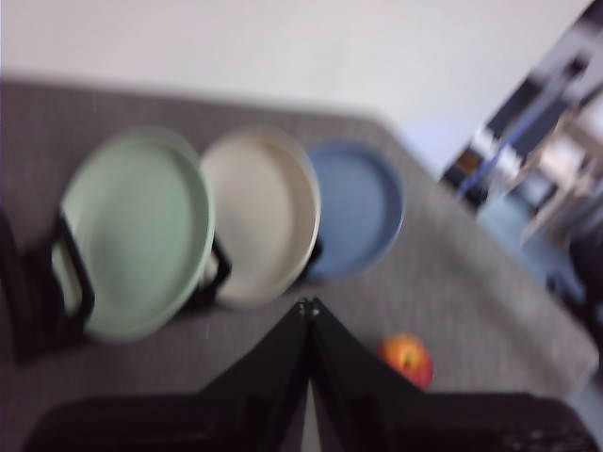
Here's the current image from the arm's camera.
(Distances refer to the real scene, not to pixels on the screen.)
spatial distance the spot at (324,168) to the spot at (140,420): 55.9 centimetres
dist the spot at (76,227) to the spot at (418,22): 81.6 centimetres
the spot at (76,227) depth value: 44.4 centimetres
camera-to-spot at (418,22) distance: 93.3 centimetres
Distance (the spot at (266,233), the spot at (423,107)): 88.1 centimetres
